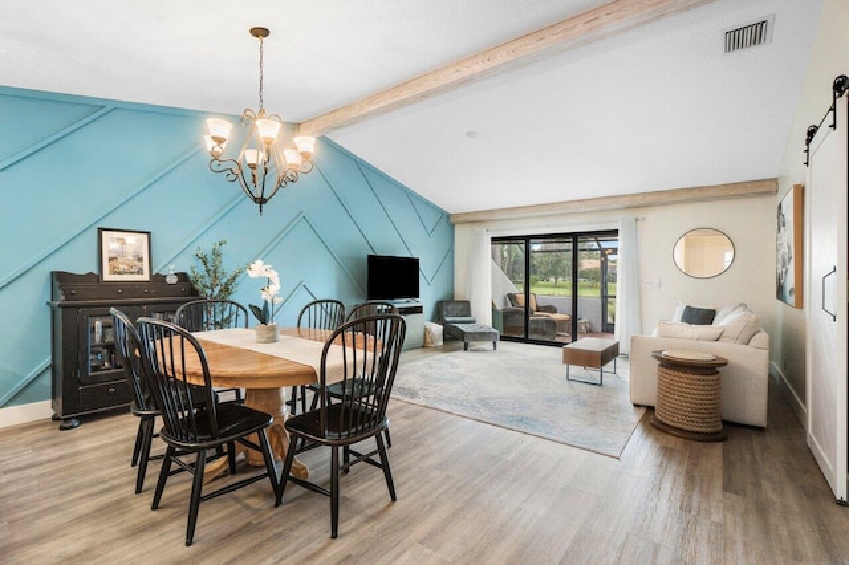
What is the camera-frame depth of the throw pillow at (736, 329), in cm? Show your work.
Opposite edges: (721, 325), (760, 325)
Real span across the line of sight ≈ 32.2 cm
Span in pixels = 760 - 721 = 39 px
Focal length ≈ 410 px
Distance from the camera = focal length * real span / span in pixels = 410 * 32.2 / 39 = 338.5 cm
